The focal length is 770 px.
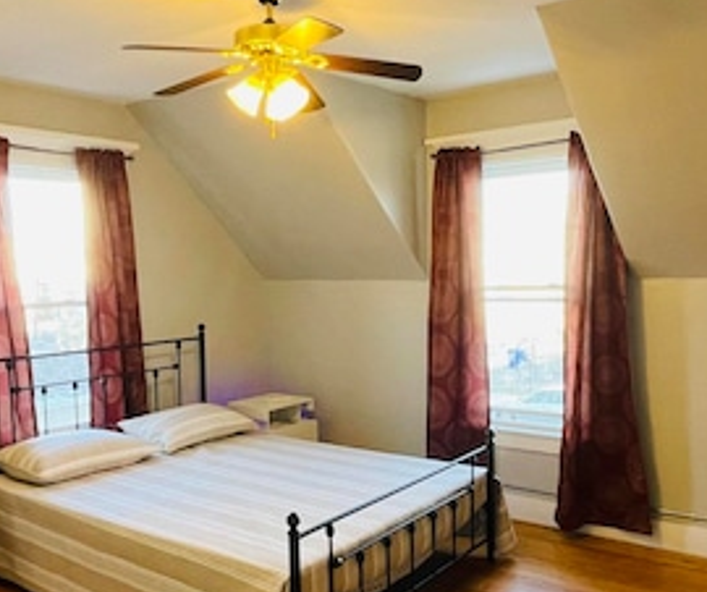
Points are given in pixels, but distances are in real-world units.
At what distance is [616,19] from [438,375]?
223 cm

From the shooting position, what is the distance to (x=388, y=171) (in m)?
4.71

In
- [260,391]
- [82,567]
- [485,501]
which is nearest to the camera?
[82,567]

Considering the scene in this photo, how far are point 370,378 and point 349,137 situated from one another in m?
1.68

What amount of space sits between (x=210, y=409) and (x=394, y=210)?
164 centimetres

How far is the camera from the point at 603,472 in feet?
13.8

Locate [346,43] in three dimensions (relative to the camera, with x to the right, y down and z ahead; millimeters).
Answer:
(-54, -1156, 3733)

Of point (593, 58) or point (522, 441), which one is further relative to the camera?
point (522, 441)

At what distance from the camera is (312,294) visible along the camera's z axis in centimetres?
554

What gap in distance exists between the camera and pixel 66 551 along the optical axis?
319 cm

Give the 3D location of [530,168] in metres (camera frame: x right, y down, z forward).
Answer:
(0.97, -0.69, 4.56)

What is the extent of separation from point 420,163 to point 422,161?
22 millimetres

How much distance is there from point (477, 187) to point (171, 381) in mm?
2293

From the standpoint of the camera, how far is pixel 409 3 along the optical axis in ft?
10.5

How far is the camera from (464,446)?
15.4ft

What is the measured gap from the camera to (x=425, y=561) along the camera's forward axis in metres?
3.49

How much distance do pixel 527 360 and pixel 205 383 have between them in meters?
2.14

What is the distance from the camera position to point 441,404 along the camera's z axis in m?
4.73

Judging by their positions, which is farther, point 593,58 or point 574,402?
point 574,402

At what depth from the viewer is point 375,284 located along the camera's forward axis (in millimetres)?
5219

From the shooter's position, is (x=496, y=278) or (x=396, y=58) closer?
(x=396, y=58)

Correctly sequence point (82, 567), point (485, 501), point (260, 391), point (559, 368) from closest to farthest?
1. point (82, 567)
2. point (485, 501)
3. point (559, 368)
4. point (260, 391)

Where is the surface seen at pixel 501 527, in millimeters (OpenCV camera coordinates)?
(738, 1199, 3927)
